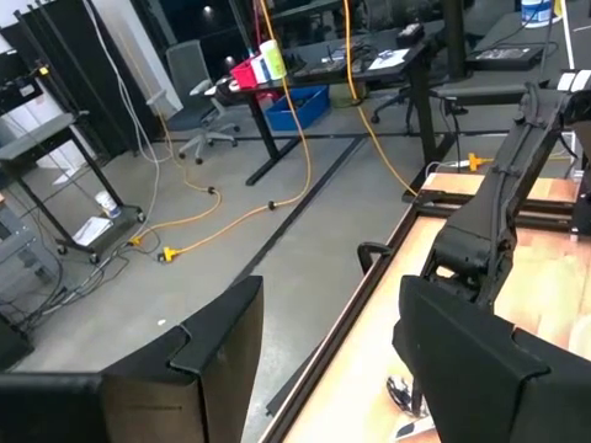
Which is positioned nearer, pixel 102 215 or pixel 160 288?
pixel 160 288

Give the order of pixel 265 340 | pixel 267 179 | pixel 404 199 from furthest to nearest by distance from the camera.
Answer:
1. pixel 267 179
2. pixel 404 199
3. pixel 265 340

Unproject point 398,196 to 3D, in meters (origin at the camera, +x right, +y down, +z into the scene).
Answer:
(0.648, -0.159, 2.543)

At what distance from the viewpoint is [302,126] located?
3778 mm

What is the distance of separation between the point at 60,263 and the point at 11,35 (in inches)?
93.66

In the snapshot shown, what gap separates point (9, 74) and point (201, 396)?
11.405ft

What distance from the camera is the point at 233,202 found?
315.5 centimetres

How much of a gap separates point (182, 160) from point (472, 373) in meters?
4.371

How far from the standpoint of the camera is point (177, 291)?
97.04 inches

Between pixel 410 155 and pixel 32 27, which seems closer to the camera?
pixel 410 155

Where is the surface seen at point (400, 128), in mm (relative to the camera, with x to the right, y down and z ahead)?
(846, -751, 3243)

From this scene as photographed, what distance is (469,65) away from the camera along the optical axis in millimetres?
1159

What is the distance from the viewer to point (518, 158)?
1.495ft

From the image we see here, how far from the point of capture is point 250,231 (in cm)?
273.6

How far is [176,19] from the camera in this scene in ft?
14.144

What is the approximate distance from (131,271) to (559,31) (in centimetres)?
269.8

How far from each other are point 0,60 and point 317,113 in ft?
8.329

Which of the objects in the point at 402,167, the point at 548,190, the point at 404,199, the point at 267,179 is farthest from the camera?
the point at 267,179

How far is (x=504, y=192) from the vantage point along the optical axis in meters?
0.448

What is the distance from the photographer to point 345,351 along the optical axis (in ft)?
2.367

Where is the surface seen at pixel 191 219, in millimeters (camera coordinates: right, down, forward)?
(-828, -14, 3142)

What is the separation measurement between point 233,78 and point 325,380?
7.931ft

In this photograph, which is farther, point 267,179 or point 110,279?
point 267,179
